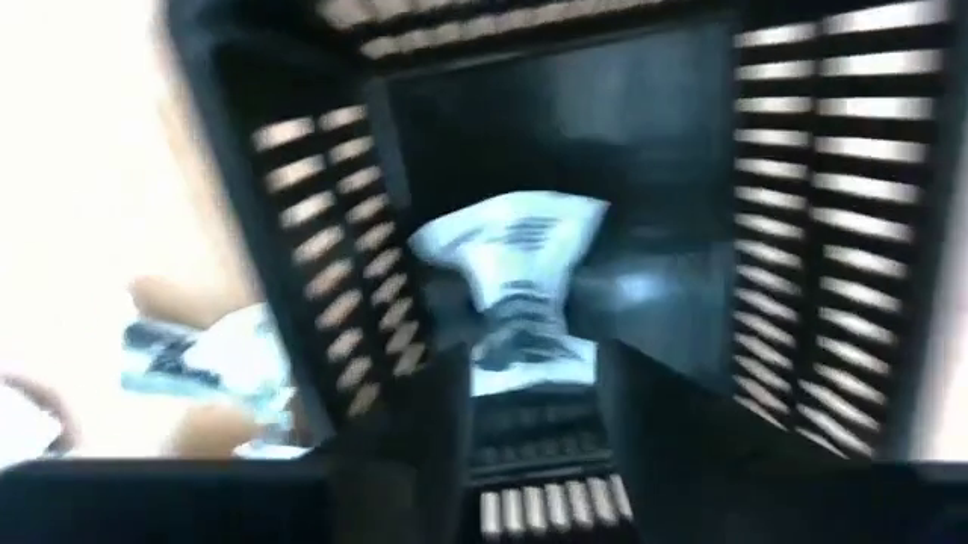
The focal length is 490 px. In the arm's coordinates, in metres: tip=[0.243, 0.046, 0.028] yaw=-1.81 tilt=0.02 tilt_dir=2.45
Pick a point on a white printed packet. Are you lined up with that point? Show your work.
White printed packet: at (507, 280)
Where the gripper would land: (527, 309)
Error right in the image ≈ -0.006 m
Error up in the image ≈ 0.008 m
Image right, in the arm's axes = (cos(yaw), sin(yaw)) = (cos(-1.81), sin(-1.81)) = (-0.237, -0.972)
Image up, in the arm's axes = (-sin(yaw), cos(yaw)) = (0.972, -0.237)
Move = error right × image right + error up × image up = -0.006 × (-0.237, -0.972) + 0.008 × (0.972, -0.237) = (0.009, 0.004) m
Target = tip + move = (0.243, 0.046) + (0.009, 0.004) = (0.252, 0.050) m
Distance to move = √(0.009² + 0.004²) = 0.010 m
Lined up (within 0.02 m)? 0.010 < 0.02, so yes
